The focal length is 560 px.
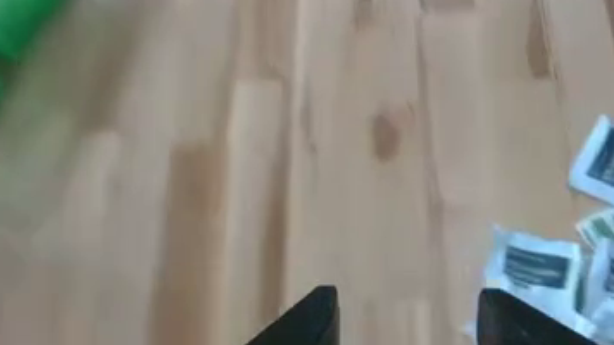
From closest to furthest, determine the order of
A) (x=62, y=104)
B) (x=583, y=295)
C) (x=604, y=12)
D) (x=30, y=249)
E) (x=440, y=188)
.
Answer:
1. (x=583, y=295)
2. (x=440, y=188)
3. (x=604, y=12)
4. (x=30, y=249)
5. (x=62, y=104)

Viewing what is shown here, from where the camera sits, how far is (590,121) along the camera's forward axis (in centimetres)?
34.0

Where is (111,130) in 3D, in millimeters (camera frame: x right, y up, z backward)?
(-142, 30, -431)

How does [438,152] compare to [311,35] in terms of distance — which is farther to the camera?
[311,35]

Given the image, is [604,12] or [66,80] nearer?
[604,12]

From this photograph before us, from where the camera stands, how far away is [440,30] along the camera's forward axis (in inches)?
15.72

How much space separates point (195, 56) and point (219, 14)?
1.60 inches

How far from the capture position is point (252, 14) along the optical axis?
0.448m

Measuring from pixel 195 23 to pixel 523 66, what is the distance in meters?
0.251

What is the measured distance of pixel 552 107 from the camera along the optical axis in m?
0.350

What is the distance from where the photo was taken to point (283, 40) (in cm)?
42.9

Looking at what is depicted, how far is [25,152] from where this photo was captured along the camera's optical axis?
17.36 inches

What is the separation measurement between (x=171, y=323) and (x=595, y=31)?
337mm

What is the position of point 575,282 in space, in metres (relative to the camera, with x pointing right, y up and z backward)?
(0.150, -0.061, -0.294)

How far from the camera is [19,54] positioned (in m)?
0.479

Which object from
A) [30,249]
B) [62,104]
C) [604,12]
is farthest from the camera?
[62,104]

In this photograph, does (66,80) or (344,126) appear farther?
(66,80)

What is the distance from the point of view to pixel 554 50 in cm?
36.8

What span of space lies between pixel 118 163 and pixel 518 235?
0.915 feet

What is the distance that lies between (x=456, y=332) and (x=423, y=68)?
183 millimetres

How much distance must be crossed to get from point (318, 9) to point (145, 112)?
0.150 metres

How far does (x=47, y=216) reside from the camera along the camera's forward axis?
1.343ft

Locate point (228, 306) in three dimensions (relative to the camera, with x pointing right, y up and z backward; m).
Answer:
(-0.048, -0.083, -0.345)
